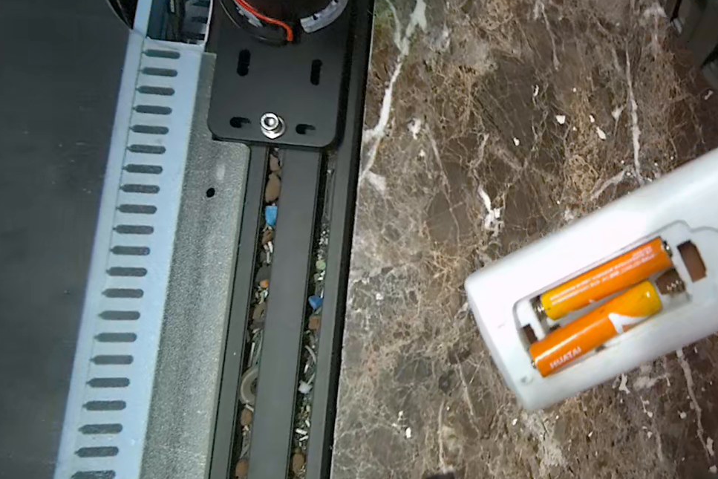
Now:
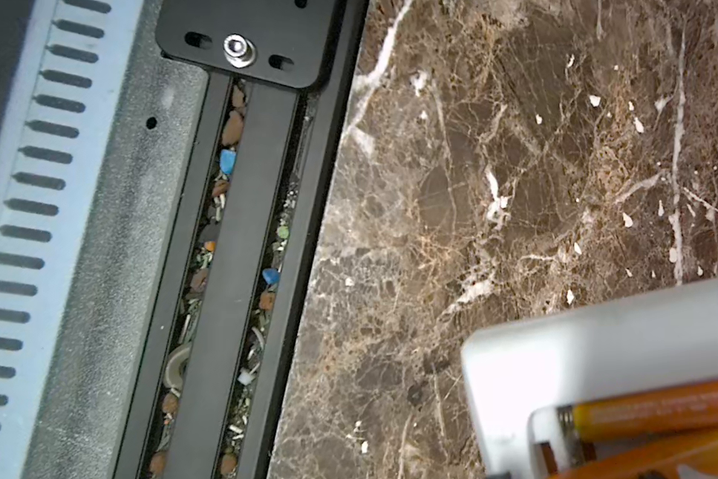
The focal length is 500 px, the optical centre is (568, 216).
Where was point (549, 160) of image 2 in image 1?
[530, 173]
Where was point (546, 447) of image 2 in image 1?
[529, 328]
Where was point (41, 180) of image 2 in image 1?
[132, 250]
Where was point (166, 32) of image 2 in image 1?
[215, 120]
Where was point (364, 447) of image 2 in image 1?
[408, 432]
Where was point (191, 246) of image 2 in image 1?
[250, 286]
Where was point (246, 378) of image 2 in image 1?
[304, 388]
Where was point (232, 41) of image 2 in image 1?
[267, 119]
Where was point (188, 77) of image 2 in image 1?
[234, 153]
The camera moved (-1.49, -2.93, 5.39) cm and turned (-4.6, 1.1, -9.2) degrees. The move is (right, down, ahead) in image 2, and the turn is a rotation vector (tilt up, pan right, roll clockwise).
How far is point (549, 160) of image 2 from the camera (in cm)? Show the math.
In image 1: (530, 173)
Lens distortion: small
Without the rotation = (530, 173) rotated by (4.6, -1.1, 9.2) degrees = (531, 126)
Shift in y = 126 − 160 = -34 px
Pixels from centre = 126 − 216 = -90 px
Depth = (focal length × move down − pixels from centre × move ahead) / shift = (500 × (-2.93) − (-90) × 5.39) / (-34) = (-1465 − (-485.1)) / (-34) = -979.9 / (-34) = 28.8 cm
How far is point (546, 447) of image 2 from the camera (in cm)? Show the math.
In image 1: (529, 328)
Lens distortion: small, but non-square pixels can throw off triangulation
Estimated depth ≈ 10.5 cm
